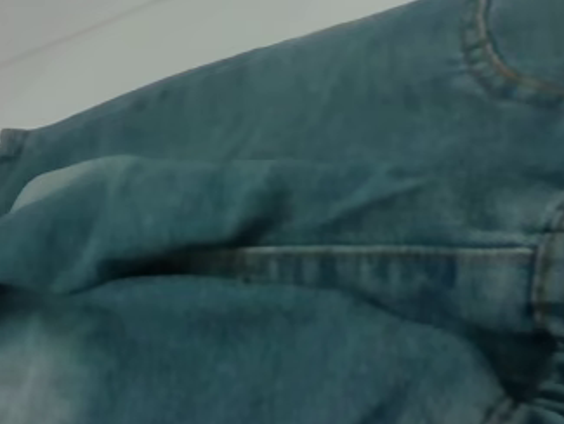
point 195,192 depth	392 mm
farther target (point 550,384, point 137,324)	Point 137,324
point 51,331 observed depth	450 mm
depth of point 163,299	396 mm
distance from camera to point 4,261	448 mm
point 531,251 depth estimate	282 mm
